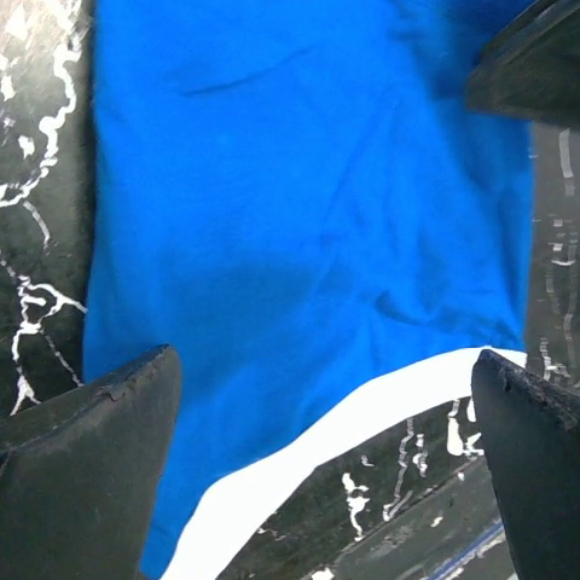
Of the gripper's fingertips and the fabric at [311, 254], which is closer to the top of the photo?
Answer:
the fabric at [311, 254]
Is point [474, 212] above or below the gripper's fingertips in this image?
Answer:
above
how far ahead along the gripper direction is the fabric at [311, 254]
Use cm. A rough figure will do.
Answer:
5
